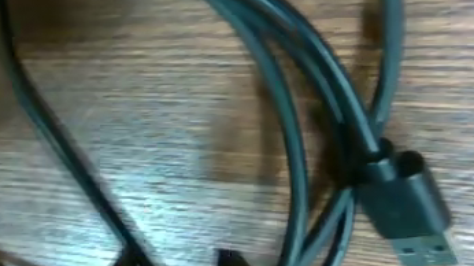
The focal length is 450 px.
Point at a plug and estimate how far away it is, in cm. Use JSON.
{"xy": [399, 195], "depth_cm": 9.0}
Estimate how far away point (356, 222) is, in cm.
10.3
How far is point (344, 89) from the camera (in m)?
0.089
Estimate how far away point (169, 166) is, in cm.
11.4
